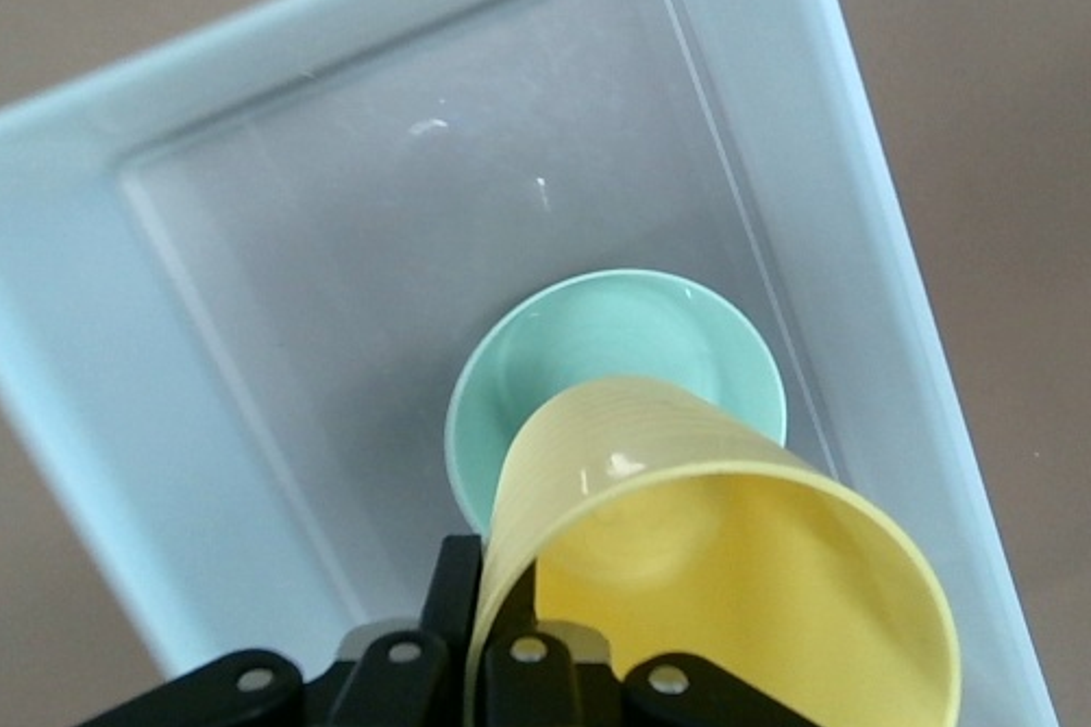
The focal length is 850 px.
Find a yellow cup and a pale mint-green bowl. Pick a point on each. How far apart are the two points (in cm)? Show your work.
Yellow cup: pixel (676, 530), depth ≈ 21.5 cm
Pale mint-green bowl: pixel (604, 323), depth ≈ 32.5 cm
Gap in the image plane ≈ 4.7 cm
Depth gap = 32.5 - 21.5 = 11.0 cm
Total distance = sqrt(gap in the image plane^2 + depth gap^2) = sqrt(4.7^2 + 11.0^2) = 12.0 cm
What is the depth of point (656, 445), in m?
0.15
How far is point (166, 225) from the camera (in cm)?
31.8
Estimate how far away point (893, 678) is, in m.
0.16
